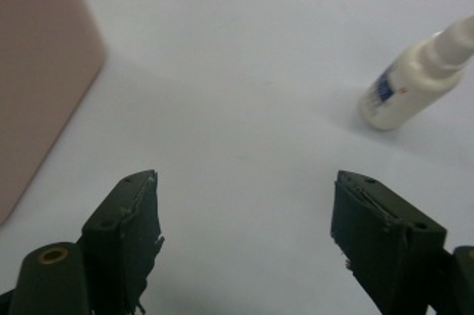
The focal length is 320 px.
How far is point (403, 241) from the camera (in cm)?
6.9
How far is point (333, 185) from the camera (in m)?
0.19
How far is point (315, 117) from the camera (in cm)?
20.3
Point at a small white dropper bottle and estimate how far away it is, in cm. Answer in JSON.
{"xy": [425, 70], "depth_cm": 15.2}
